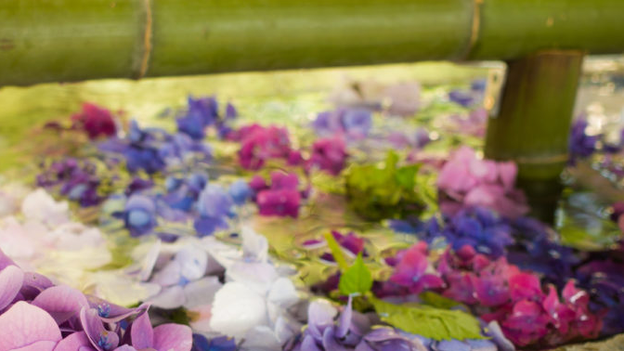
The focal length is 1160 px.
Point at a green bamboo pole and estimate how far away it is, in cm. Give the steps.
Location: (537, 123)
Opposite edges: (537, 214), (544, 51)
Size in the image = sqrt((544 - 537)^2 + (214 - 51)^2) = 163 px
Real size ≈ 11.2 cm
Depth = focal length * real size / size in the image = 1160 * 11.2 / 163 = 79.7 cm
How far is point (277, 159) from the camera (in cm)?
85.4
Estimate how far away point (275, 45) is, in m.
0.716
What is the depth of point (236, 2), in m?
0.705
